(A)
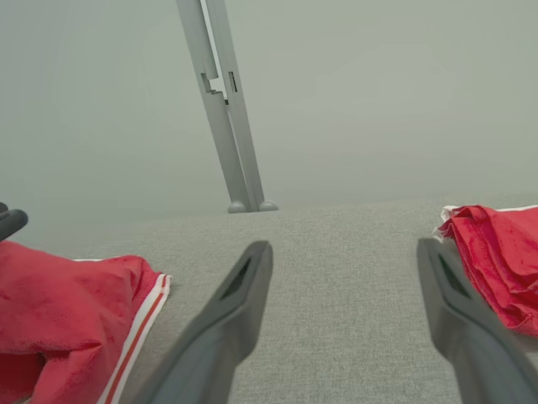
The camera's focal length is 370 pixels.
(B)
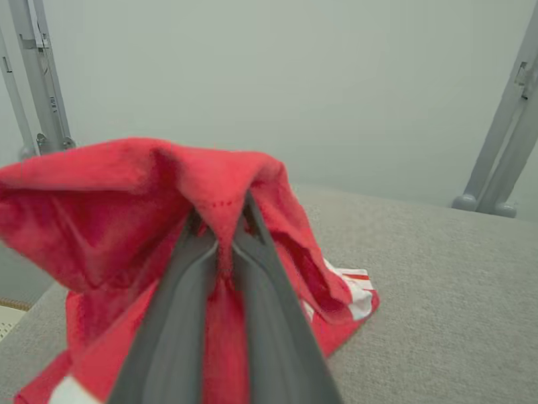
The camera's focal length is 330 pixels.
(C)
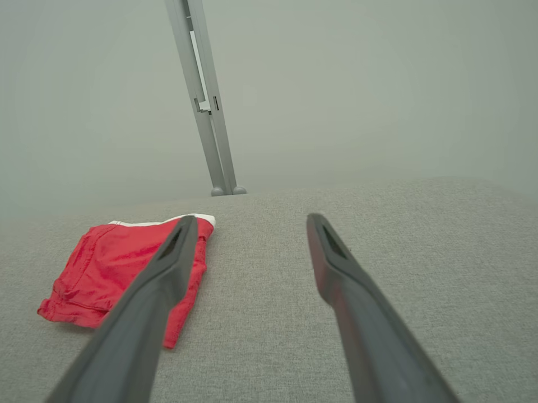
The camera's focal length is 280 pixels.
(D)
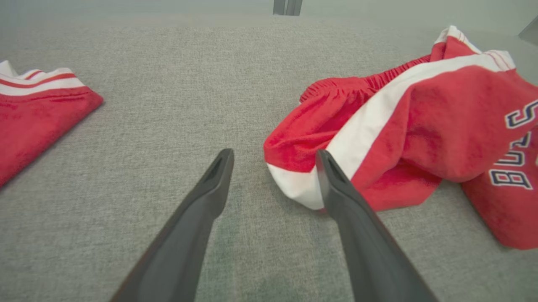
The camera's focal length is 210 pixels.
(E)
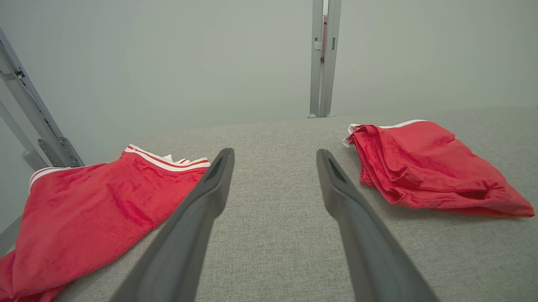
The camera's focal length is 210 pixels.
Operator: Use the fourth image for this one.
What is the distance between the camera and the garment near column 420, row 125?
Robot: Roughly 11.3 centimetres
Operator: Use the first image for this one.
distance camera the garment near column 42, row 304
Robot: Roughly 22.4 centimetres
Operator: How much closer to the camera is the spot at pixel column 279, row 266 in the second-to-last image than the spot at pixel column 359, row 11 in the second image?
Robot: 47.4 centimetres
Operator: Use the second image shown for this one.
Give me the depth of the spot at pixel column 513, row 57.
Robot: Roughly 59.0 centimetres
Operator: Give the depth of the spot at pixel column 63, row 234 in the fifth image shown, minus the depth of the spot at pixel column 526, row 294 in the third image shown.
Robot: -7.1 centimetres
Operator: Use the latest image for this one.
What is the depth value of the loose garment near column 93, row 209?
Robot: Roughly 22.6 centimetres
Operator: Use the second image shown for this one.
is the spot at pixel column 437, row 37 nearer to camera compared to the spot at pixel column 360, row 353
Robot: No
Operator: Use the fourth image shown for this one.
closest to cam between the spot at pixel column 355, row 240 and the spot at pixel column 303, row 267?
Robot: The spot at pixel column 355, row 240
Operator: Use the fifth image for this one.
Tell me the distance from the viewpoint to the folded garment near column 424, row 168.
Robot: Roughly 24.0 centimetres
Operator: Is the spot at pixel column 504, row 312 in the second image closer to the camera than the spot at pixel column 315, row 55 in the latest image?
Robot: Yes
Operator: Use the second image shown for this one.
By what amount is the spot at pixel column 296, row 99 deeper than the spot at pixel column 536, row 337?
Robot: Roughly 41.2 centimetres
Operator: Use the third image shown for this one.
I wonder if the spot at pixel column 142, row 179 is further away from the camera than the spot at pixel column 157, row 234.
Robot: Yes
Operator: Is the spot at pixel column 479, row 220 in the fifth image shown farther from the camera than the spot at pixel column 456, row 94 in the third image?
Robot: No
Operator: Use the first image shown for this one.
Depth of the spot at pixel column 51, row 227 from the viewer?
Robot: Roughly 93.1 centimetres
